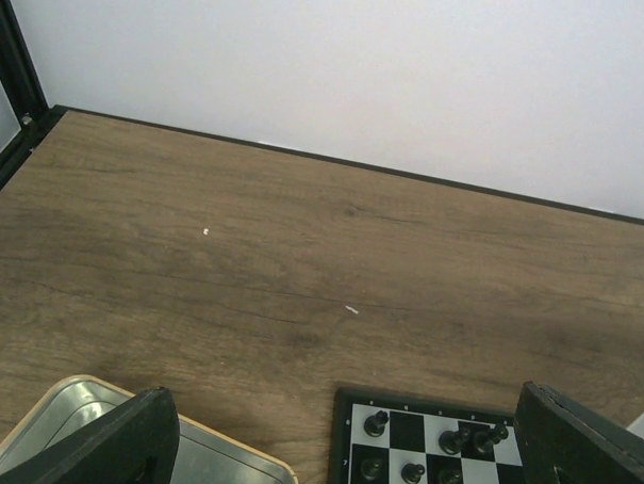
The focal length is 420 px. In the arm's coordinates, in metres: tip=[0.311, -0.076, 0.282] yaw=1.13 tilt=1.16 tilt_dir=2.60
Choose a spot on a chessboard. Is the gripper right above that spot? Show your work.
Chessboard: at (406, 453)
Going straight down, the gripper lands: below the image
Error right in the image: about 0.106 m
Error up in the image: about 0.066 m
Image right, in the arm's axes = (cos(yaw), sin(yaw)) = (cos(1.13), sin(1.13)) = (0.427, 0.904)
Image up, in the arm's axes = (-sin(yaw), cos(yaw)) = (-0.904, 0.427)
Move = error right * image right + error up * image up = 0.106 * (0.427, 0.904) + 0.066 * (-0.904, 0.427) = (-0.014, 0.124) m
Target = tip + move = (0.311, -0.076) + (-0.014, 0.124) = (0.297, 0.048) m
Distance to move = sqrt((-0.014)^2 + 0.124^2) = 0.125 m
Lined up (within 0.02 m)? 0.125 >= 0.02, so no
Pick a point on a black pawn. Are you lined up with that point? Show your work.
Black pawn: at (375, 423)
Going straight down, the gripper lands: below the image
Error right in the image: about 0.076 m
Error up in the image: about 0.083 m
Image right, in the arm's axes = (cos(yaw), sin(yaw)) = (cos(1.13), sin(1.13)) = (0.427, 0.904)
Image up, in the arm's axes = (-sin(yaw), cos(yaw)) = (-0.904, 0.427)
Move = error right * image right + error up * image up = 0.076 * (0.427, 0.904) + 0.083 * (-0.904, 0.427) = (-0.043, 0.104) m
Target = tip + move = (0.311, -0.076) + (-0.043, 0.104) = (0.268, 0.028) m
Distance to move = sqrt((-0.043)^2 + 0.104^2) = 0.113 m
Lined up (within 0.02 m)? 0.113 >= 0.02, so no
